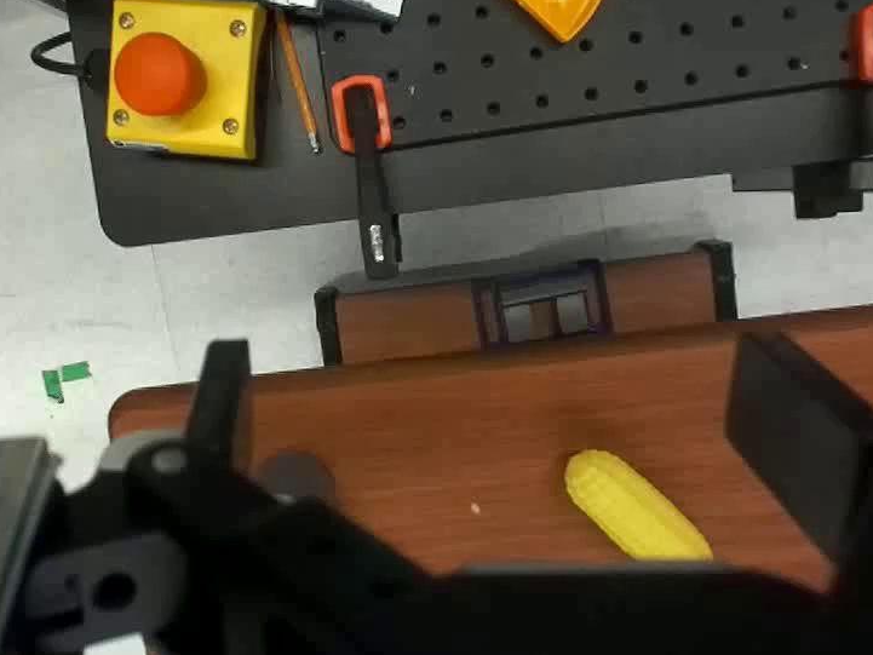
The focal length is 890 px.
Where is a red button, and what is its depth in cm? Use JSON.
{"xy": [159, 74], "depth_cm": 43.0}
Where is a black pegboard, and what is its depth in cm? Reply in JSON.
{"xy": [649, 80], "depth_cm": 46.7}
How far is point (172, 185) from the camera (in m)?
0.52
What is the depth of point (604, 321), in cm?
106.2
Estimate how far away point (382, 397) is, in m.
0.46
